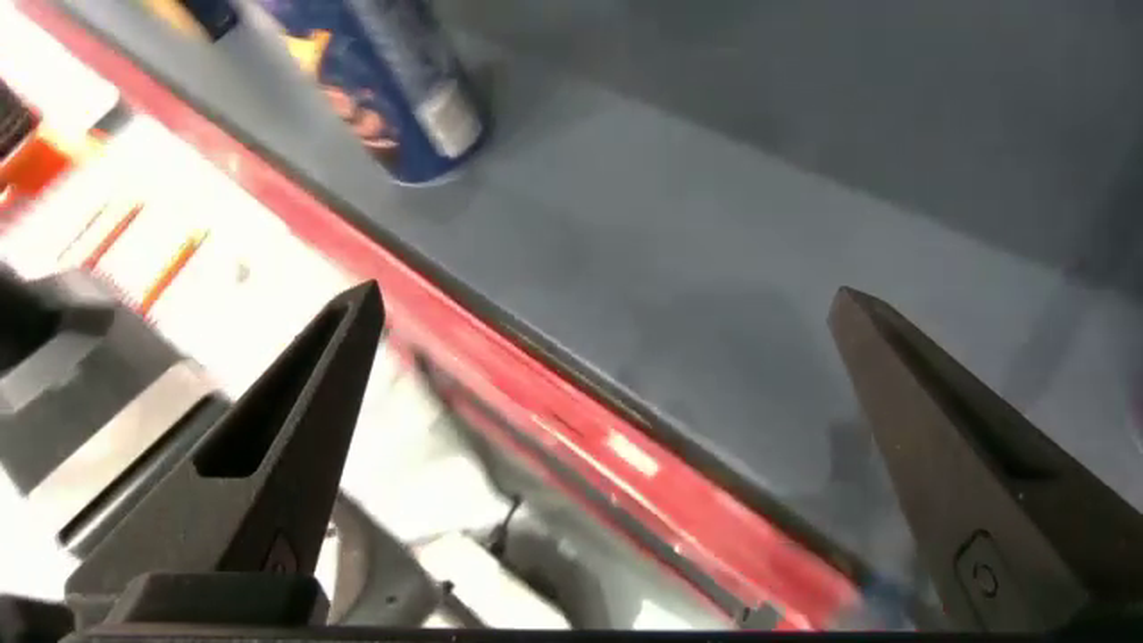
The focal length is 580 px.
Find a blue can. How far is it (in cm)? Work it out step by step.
Location: (370, 47)
Edges: (330, 102), (441, 33)
Size in the image = √((441 - 330)² + (102 - 33)²) = 131 px
Physical size ≈ 6.1 cm
Depth = focal length × physical size / size in the image = 580 × 6.1 / 131 = 27.0 cm
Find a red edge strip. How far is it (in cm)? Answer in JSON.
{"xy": [763, 568], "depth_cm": 23.9}
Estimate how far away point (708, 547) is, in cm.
25.7
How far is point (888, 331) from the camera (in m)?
0.103
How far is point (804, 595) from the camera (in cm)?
22.9
